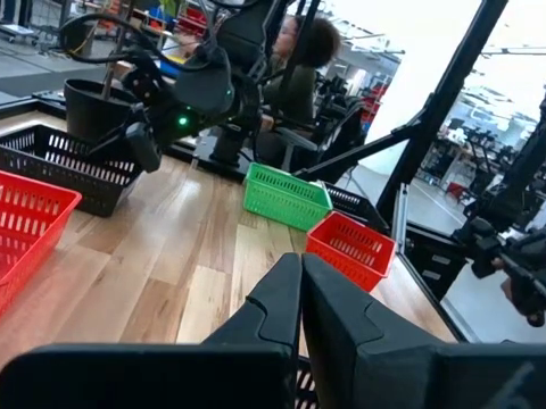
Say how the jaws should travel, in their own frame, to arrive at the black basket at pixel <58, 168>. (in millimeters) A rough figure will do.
It's 265 mm left, 50 mm down and 327 mm forward in the gripper's frame.
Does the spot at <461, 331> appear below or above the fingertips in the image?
The spot at <461, 331> appears below the fingertips in the image.
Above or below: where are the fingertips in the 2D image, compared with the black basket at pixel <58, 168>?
In the 2D image, the fingertips are below the black basket at pixel <58, 168>.
